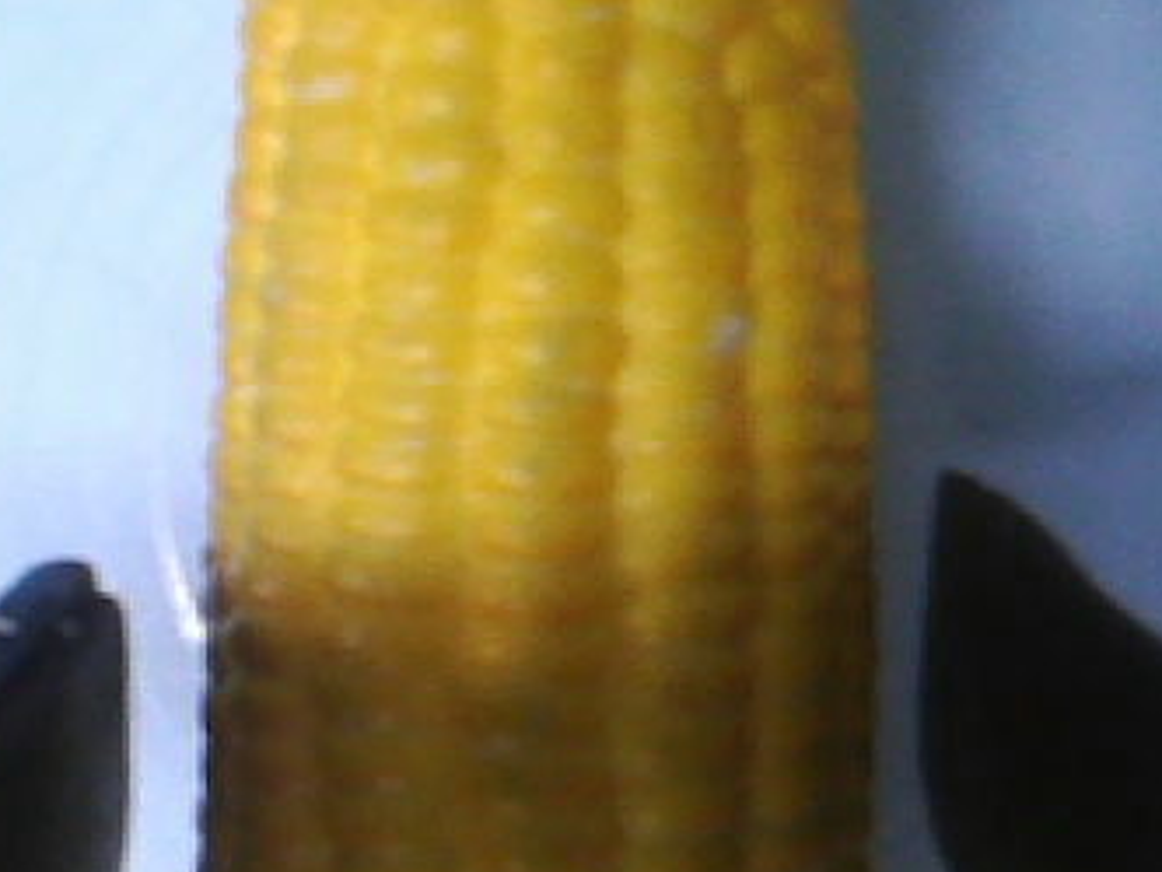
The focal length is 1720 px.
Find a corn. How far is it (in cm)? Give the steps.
Position in the image: (537, 656)
Endpoints: (234, 240), (863, 253)
Size in the image = √((863 − 234)² + (253 − 240)²) = 629 px
Real size ≈ 4.1 cm
Distance from the camera = focal length × real size ÷ size in the image = 1720 × 4.1 ÷ 629 = 11.2 cm
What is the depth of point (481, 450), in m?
0.108
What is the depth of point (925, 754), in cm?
12.1
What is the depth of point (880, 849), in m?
0.142
